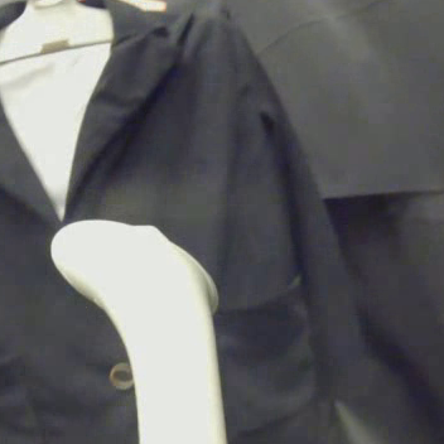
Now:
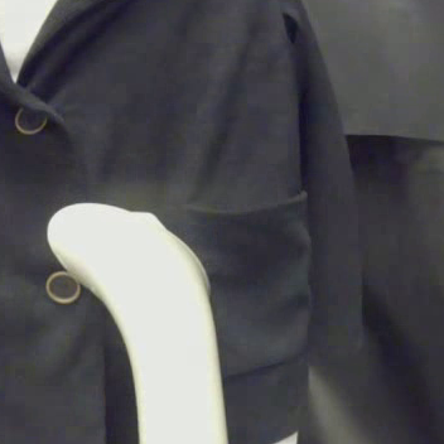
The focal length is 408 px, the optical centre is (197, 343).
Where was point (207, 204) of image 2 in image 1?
[222, 301]
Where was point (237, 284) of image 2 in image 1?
[250, 359]
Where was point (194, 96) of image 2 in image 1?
[199, 214]
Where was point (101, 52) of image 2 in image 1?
[120, 186]
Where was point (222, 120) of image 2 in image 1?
[223, 230]
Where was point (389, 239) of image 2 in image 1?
[392, 286]
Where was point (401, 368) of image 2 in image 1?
[423, 400]
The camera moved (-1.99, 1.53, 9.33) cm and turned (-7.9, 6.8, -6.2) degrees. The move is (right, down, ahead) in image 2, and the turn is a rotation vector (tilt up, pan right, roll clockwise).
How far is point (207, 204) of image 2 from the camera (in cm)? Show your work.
In image 1: (222, 301)
Lens distortion: too large to triangulate
Depth by eye ~ 26.4 cm
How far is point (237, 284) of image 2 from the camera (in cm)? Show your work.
In image 1: (250, 359)
Lens distortion: too large to triangulate
Depth by eye ~ 29.1 cm
